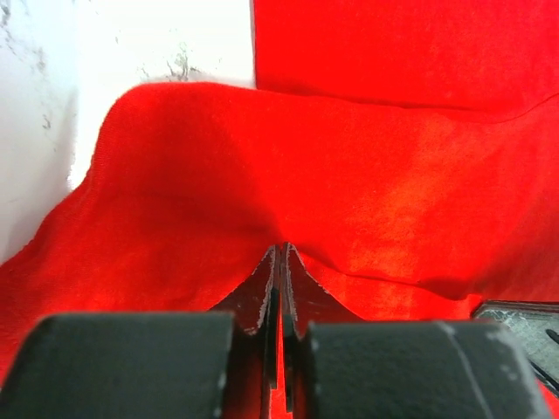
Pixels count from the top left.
How far off is the point at <439, 295> from whoever took this picture?
8.2 inches
nearer the camera? the point at <82, 86> or the point at <495, 148>
The point at <82, 86>
The point at <410, 293> or the point at <17, 192>, farther from camera?
The point at <410, 293>
More than 10 inches between the camera and the point at <196, 202>?
No
Measure the straight-line distance from the point at <17, 192> to the point at <410, 293>.
7.6 inches
Tell me the distance from the viewpoint to the point at <364, 230>.
6.8 inches
Compute the norm of the vector from the point at <495, 148> to the point at <196, 202>.
6.4 inches
